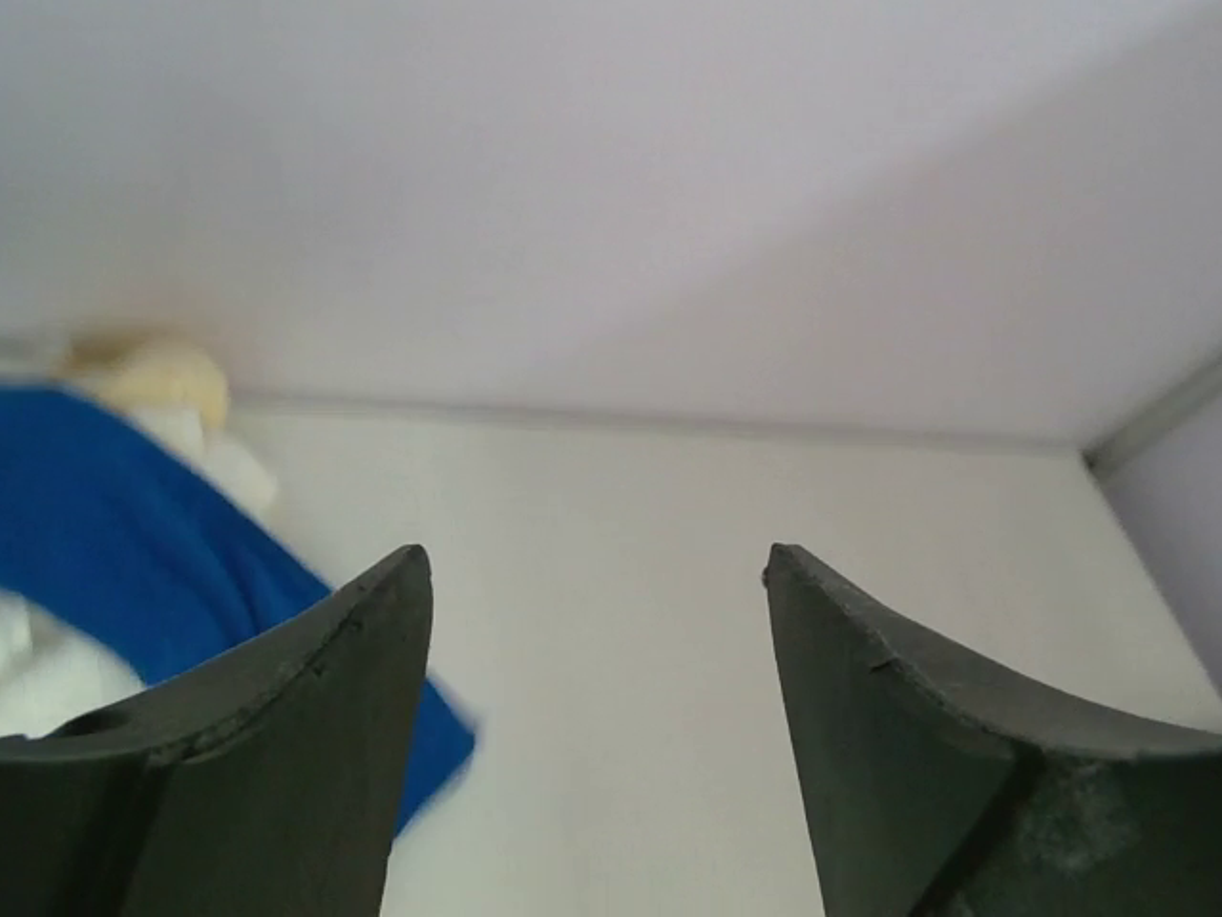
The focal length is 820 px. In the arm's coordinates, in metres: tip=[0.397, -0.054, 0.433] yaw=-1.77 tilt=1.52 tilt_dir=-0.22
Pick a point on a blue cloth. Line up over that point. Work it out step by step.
Blue cloth: pixel (10, 472)
Where the gripper would land: (367, 909)
Gap right in the image ≈ -0.229 m
Gap up in the image ≈ 0.184 m
Image right, in the arm's axes = (cos(yaw), sin(yaw)) = (cos(-1.77), sin(-1.77)) = (-0.198, -0.980)
Image up, in the arm's axes = (-sin(yaw), cos(yaw)) = (0.980, -0.198)
Move = gap right × image right + gap up × image up = -0.229 × (-0.198, -0.980) + 0.184 × (0.980, -0.198) = (0.226, 0.188) m
Target = tip + move = (0.397, -0.054) + (0.226, 0.188) = (0.623, 0.134) m
Distance to move = √(0.226² + 0.188²) = 0.294 m
Lined up to begin with (within 0.02 m)? 0.294 ≥ 0.02, so no
